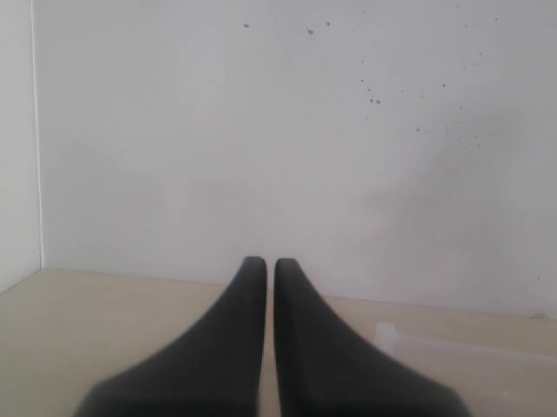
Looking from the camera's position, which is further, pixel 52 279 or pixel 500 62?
pixel 52 279

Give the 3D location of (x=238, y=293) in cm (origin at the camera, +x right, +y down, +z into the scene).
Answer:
(-0.9, 2.3, 9.6)

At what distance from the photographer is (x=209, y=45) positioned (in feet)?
2.061

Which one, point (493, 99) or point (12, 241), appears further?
point (12, 241)

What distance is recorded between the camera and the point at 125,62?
65.4 centimetres

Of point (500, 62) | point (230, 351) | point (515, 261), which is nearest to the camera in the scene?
point (230, 351)

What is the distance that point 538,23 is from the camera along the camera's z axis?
0.556 metres

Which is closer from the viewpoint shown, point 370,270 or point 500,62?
point 500,62

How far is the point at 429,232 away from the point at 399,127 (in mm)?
172

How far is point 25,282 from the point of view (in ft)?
2.342

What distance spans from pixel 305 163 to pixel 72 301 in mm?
412

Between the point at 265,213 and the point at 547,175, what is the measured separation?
41.1cm

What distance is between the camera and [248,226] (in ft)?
2.297

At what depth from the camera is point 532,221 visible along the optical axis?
632 mm

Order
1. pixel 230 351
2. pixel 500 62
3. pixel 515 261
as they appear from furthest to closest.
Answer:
pixel 515 261 > pixel 500 62 > pixel 230 351

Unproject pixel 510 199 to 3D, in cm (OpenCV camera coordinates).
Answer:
(33.9, 1.5, 62.8)

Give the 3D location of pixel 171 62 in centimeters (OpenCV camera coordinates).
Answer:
(-15.8, -19.0, 64.3)

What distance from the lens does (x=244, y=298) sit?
94 millimetres

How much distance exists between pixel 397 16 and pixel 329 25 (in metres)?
0.090

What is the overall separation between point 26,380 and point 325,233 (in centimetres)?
43.5

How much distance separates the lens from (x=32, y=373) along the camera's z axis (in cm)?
48.7

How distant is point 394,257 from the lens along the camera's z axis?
682 millimetres

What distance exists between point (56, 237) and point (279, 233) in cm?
39.8
